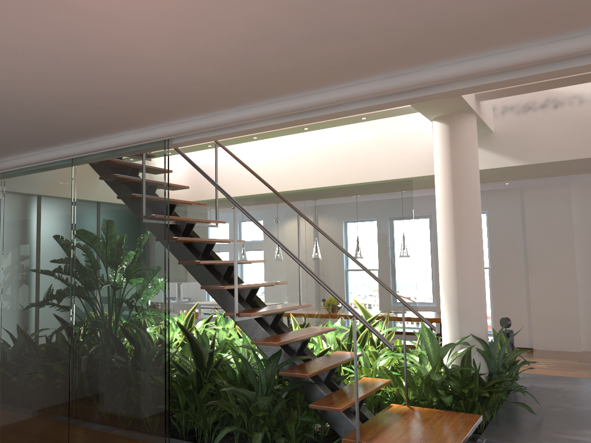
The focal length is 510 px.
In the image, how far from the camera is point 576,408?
3.77 m

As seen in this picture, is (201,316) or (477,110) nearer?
(477,110)

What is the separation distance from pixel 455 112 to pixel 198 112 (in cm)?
196

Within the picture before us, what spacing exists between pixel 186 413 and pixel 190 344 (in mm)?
506

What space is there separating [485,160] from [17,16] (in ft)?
12.4

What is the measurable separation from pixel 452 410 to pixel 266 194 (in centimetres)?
313

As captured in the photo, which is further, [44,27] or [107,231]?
[107,231]

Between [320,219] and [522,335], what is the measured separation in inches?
201

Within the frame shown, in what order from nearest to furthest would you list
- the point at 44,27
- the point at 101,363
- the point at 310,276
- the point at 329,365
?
the point at 44,27 → the point at 329,365 → the point at 101,363 → the point at 310,276

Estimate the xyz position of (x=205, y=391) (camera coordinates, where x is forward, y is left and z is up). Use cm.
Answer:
(334, 59, -111)

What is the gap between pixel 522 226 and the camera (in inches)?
341

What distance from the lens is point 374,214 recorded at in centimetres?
513

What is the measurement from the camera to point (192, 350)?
366 cm

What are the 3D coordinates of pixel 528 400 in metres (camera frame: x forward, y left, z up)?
(4.01, -1.82, -1.40)

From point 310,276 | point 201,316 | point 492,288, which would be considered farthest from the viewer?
point 492,288

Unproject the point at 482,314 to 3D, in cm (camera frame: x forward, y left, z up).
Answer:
(372, -136, -67)

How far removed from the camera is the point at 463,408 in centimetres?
328

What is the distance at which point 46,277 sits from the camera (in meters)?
3.79

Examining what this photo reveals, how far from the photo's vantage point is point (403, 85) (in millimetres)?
2347

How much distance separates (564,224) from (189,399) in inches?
276

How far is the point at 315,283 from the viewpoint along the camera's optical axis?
5.42 metres

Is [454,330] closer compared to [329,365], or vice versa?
[329,365]

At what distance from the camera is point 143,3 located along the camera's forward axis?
5.52ft
